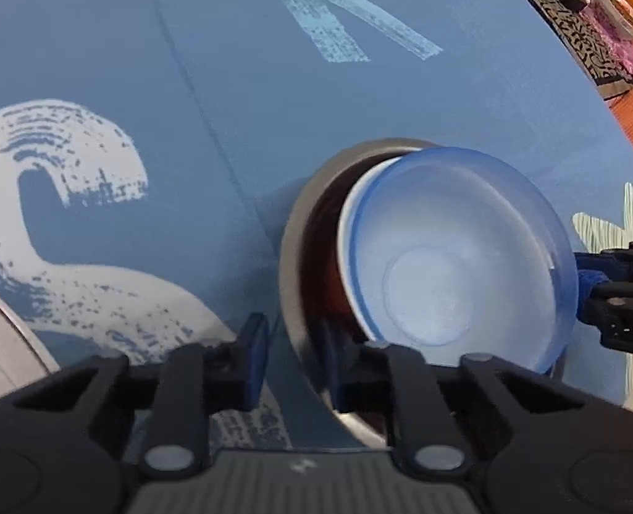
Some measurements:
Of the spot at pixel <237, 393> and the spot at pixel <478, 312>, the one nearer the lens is the spot at pixel <237, 393>.
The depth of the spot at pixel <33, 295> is 0.163 m.
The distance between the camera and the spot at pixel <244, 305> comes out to 0.198 m.
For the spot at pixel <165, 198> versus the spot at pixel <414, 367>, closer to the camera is the spot at pixel <414, 367>.
